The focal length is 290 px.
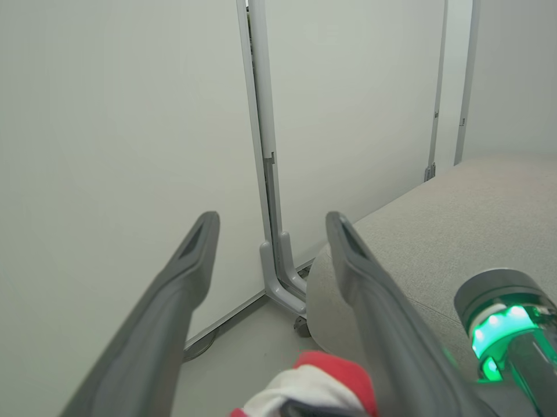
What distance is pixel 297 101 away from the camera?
31.40 inches

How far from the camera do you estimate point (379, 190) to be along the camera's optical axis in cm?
123.8

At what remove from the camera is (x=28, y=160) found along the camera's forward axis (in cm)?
45.1

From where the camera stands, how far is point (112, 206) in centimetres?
55.5

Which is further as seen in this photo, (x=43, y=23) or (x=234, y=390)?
(x=234, y=390)

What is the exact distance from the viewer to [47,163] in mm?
469

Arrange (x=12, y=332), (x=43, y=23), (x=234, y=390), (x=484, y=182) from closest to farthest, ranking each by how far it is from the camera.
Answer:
1. (x=43, y=23)
2. (x=12, y=332)
3. (x=234, y=390)
4. (x=484, y=182)

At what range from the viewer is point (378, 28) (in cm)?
94.4

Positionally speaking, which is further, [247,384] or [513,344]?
[247,384]

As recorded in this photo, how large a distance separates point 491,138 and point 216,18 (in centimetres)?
133.4

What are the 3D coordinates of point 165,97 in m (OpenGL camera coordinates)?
(-0.229, 0.228, -0.567)

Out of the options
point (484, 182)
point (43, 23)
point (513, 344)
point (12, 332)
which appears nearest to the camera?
point (513, 344)

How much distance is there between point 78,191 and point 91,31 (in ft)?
0.916

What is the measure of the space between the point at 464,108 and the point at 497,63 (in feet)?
0.748

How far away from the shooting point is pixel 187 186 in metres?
0.647

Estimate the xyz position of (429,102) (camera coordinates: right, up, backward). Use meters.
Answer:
(0.738, 0.520, -1.342)

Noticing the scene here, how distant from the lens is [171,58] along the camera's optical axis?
0.553 metres

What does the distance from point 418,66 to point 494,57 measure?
1.086 ft

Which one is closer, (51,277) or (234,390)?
(51,277)

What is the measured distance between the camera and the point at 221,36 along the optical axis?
607 mm

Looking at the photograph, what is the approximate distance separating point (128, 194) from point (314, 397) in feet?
1.902

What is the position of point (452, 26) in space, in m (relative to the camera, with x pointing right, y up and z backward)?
(0.801, 0.836, -1.232)

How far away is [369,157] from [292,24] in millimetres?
586
